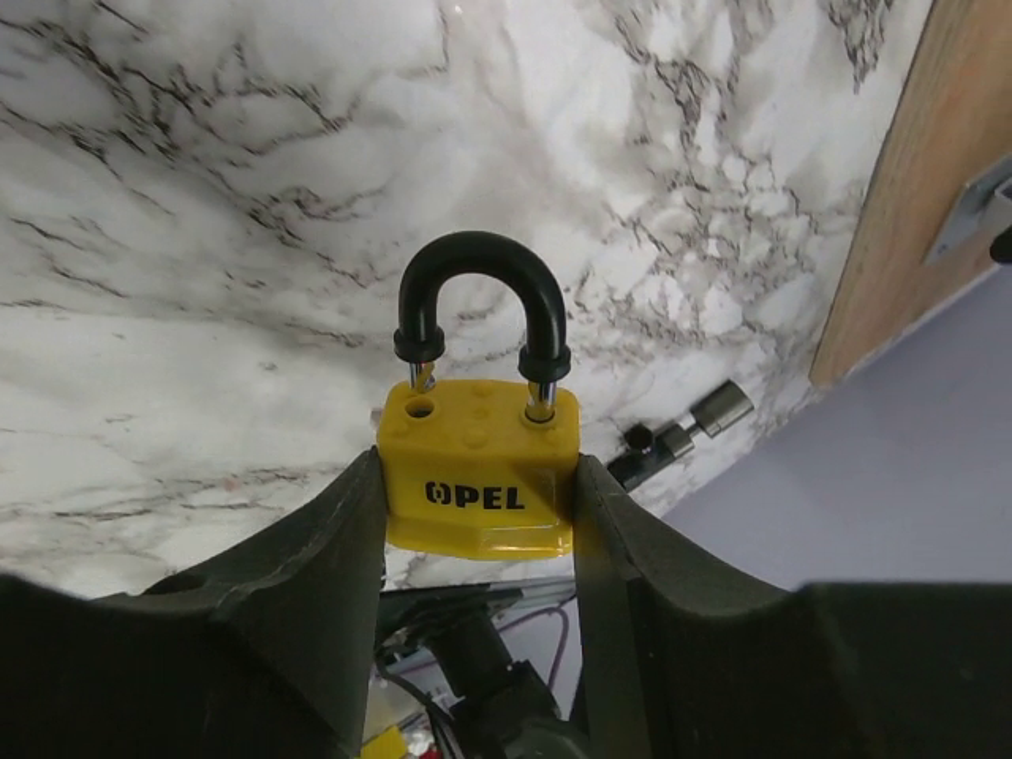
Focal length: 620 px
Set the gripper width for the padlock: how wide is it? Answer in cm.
4.2

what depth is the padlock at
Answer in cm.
13.0

